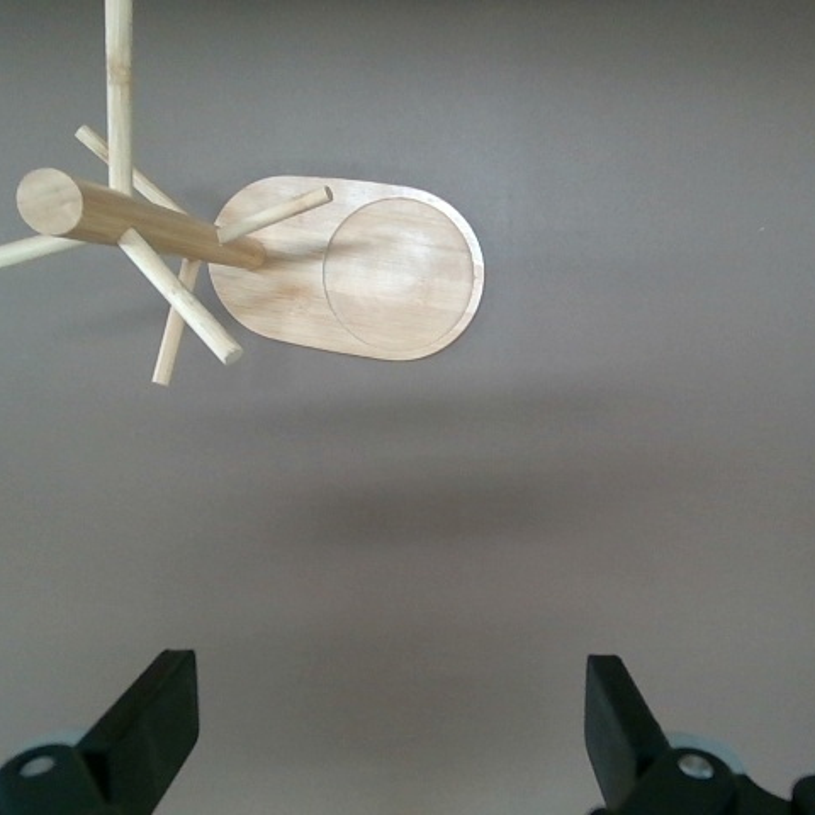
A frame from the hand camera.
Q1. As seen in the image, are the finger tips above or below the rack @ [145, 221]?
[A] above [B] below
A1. [B]

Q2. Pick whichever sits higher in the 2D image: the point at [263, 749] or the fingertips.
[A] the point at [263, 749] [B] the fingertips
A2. [B]

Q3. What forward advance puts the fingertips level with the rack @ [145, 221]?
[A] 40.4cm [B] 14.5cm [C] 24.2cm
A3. [B]

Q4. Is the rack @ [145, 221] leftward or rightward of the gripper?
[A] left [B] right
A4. [A]

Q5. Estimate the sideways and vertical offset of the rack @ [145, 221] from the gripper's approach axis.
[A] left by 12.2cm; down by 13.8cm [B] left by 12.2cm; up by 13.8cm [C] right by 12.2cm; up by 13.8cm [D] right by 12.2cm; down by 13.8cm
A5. [B]

